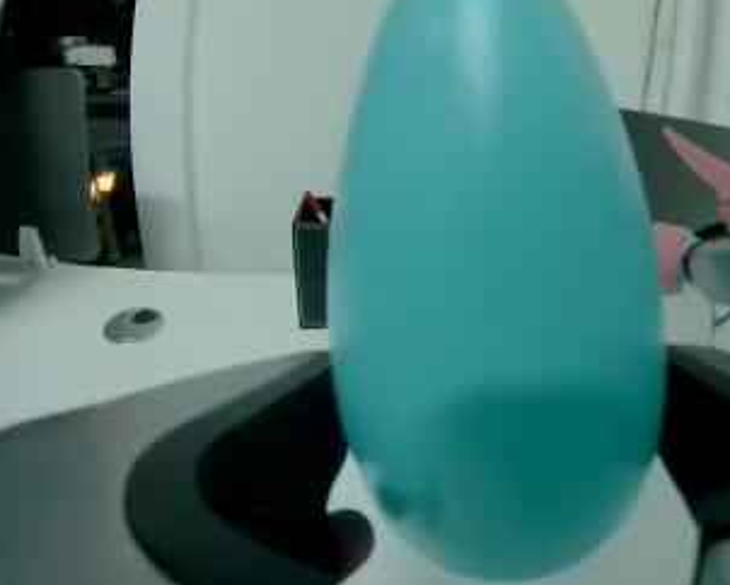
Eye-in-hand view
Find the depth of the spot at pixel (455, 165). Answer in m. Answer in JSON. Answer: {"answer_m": 0.061}
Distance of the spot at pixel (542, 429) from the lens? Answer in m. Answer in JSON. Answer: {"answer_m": 0.068}
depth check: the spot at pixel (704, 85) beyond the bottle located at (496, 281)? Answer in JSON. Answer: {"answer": true}
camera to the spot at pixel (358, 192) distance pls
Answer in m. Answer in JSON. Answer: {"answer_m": 0.078}
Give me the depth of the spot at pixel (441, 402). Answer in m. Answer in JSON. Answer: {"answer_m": 0.074}
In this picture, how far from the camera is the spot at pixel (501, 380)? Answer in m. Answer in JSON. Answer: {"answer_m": 0.067}
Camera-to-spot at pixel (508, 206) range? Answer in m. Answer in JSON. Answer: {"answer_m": 0.060}
